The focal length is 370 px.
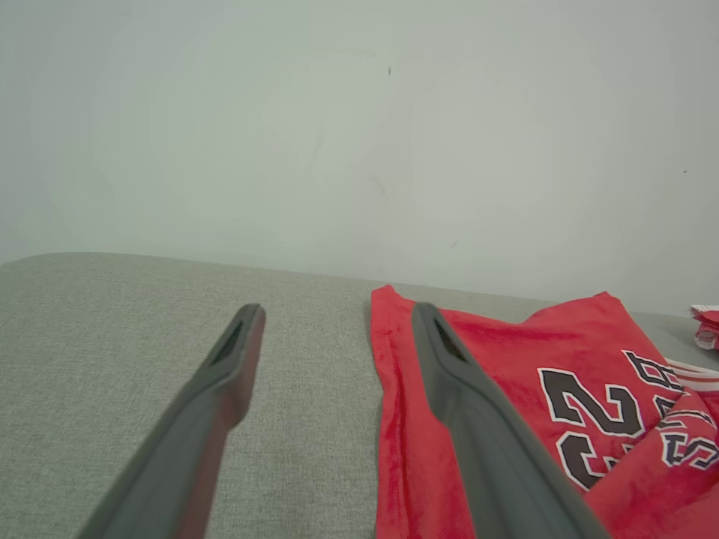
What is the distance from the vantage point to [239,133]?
0.516 metres

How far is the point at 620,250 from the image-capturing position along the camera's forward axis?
2.349 ft

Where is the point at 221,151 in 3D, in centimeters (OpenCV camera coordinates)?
(-20.2, -17.3, 52.4)

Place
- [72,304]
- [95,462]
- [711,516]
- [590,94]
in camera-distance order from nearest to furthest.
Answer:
[95,462], [711,516], [72,304], [590,94]

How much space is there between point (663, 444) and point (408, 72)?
492mm

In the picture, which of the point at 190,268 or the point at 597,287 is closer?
the point at 190,268

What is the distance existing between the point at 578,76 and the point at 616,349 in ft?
1.478

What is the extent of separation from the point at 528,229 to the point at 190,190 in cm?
56.3

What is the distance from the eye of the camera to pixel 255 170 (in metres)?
0.543

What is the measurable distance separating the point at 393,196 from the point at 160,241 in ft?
1.256

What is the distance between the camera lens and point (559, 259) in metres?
0.705

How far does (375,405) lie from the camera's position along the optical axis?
0.251 metres

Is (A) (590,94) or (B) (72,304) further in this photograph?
(A) (590,94)

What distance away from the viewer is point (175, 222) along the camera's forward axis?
1.836ft

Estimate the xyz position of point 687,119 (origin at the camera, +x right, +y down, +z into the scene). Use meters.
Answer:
(0.533, -0.244, 0.617)

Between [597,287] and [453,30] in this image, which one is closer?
[453,30]

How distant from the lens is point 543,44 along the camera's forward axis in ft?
1.750

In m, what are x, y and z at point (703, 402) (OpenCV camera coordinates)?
(0.272, 0.105, 0.307)

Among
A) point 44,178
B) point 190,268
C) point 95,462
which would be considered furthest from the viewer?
point 44,178

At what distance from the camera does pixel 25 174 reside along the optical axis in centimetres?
49.2

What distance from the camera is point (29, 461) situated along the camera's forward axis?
0.170 m

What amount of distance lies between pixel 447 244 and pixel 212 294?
1.424 feet

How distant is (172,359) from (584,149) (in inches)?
26.03
